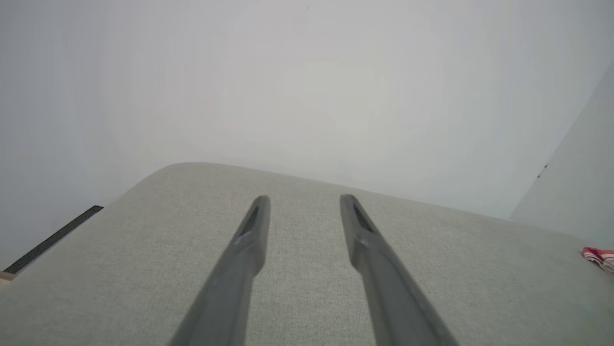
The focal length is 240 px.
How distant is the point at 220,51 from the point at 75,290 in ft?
1.562

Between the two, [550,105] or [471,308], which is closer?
[471,308]

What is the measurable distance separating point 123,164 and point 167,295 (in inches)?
21.96

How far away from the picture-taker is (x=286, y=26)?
0.484m

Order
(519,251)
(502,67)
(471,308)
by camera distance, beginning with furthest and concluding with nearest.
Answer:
(502,67), (519,251), (471,308)

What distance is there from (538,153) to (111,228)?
3.090 ft

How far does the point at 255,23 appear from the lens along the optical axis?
0.481m

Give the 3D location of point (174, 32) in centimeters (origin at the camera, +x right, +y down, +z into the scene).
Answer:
(-27.6, -28.1, 49.2)

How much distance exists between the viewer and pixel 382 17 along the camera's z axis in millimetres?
474

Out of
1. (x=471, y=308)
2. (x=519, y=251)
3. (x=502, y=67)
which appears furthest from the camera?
(x=502, y=67)

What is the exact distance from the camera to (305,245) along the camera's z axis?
30.7 centimetres

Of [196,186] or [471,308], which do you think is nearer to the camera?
[471,308]

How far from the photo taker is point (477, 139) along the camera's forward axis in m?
0.600

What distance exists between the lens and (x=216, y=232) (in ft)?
1.004

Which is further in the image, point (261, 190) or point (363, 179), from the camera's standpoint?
point (363, 179)

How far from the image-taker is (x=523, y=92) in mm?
538

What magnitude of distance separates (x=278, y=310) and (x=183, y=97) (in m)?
0.519

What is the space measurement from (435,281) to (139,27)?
2.292ft

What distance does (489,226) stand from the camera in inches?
16.81

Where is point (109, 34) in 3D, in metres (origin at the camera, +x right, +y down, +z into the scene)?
(-0.420, -0.280, 0.487)

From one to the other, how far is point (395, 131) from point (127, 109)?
0.663 meters

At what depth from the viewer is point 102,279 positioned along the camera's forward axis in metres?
0.223

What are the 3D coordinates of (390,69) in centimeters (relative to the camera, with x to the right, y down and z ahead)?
(19.4, -21.3, 52.6)
